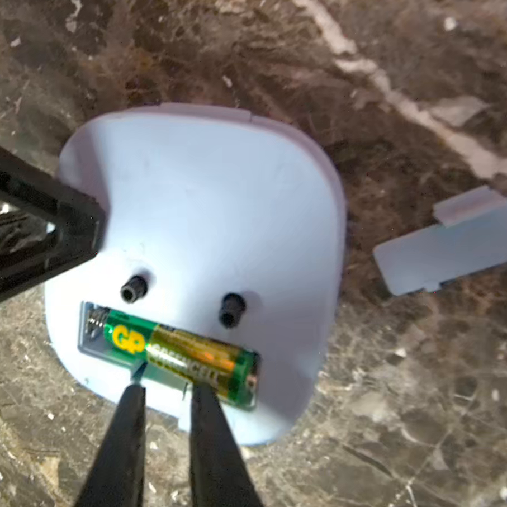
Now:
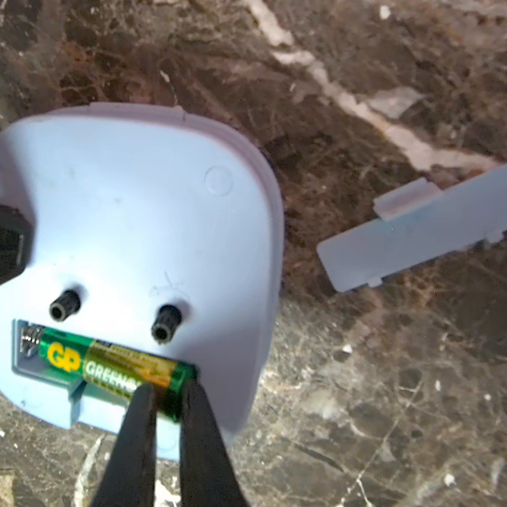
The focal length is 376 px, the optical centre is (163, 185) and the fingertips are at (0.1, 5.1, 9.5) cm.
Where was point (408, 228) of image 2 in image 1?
[468, 234]
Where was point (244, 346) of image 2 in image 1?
[306, 339]
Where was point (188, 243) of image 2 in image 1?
[255, 236]
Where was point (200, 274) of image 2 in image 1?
[266, 266]
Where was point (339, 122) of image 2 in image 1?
[400, 128]
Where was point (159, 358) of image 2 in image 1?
[222, 343]
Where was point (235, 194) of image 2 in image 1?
[303, 190]
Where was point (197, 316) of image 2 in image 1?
[261, 306]
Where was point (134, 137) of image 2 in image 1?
[207, 134]
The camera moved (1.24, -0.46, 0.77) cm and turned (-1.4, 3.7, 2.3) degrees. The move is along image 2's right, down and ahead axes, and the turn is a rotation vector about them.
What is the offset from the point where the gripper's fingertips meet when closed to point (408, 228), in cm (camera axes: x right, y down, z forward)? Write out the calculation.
In image 1: (468, 234)
Lens distortion: small
Without the rotation = (468, 234) rotated by (1.4, -3.7, -2.3) degrees = (430, 211)
Shift in x = 430 − 408 = 22 px
Pixels from centre = 430 − 163 = 267 px
Depth = (focal length × move right − pixels from centre × move ahead) ÷ shift = (376 × 1.24 − 267 × 0.77) ÷ 22 = (466.24 − 205.59) ÷ 22 = 260.65 ÷ 22 = 11.8 cm
Right of the camera = (x − centre x) × depth ÷ focal length = (408 − 163) × 11.8 ÷ 376 = 7.7 cm
Down from the camera = (y − centre y) × depth ÷ focal length = (228 − 185) × 11.8 ÷ 376 = 1.3 cm
Offset = (right, down, depth) − fingertips = (7.7, 1.3, 11.8) − (0.1, 5.1, 9.5) = (7.6, -3.8, 2.3) cm
Would closing now pinch that exact spot? no
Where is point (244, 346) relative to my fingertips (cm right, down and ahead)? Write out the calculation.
In image 1: (306, 339)
Lens distortion: small
Without the rotation = (306, 339) rotated by (1.4, -3.7, -2.3) degrees = (283, 320)
Shift in x = 283 − 244 = 39 px
Pixels from centre = 283 − 163 = 120 px
Depth = (focal length × move right − pixels from centre × move ahead) ÷ shift = (376 × 1.24 − 120 × 0.77) ÷ 39 = (466.24 − 92.4) ÷ 39 = 373.84 ÷ 39 = 9.6 cm
Right of the camera ≈ 2.1 cm
Down from the camera ≈ 3.8 cm
Offset = (right, down, depth) − fingertips = (2.1, 3.8, 9.6) − (0.1, 5.1, 9.5) = (2.0, -1.3, 0.1) cm
Would closing now pinch that exact spot? maybe
